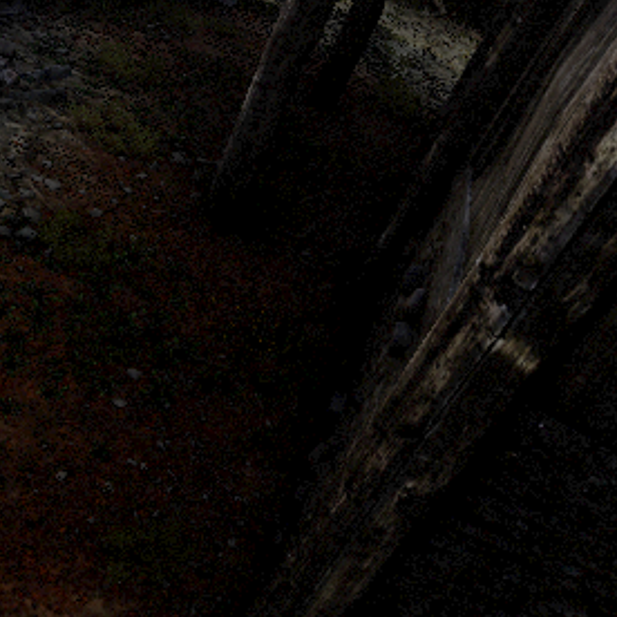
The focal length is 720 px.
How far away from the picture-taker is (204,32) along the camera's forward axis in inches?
531

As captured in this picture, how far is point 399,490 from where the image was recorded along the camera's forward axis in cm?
367

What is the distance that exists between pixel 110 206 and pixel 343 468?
5361 mm

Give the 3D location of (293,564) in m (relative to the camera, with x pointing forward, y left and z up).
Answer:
(4.17, 0.08, -1.57)

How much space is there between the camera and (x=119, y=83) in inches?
419

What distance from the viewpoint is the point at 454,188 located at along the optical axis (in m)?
6.76

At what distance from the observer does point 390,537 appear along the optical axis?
3836mm

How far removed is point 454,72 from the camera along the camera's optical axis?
1843 centimetres

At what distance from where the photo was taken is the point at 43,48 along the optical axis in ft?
34.6

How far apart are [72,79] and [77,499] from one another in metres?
6.52

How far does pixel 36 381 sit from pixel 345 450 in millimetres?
2694

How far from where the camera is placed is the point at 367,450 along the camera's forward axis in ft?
12.3

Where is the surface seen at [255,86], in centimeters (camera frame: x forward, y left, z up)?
(826, 46, 219)

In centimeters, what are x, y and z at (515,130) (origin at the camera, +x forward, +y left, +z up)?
(527, -150, 120)

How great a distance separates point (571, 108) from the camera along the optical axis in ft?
11.9
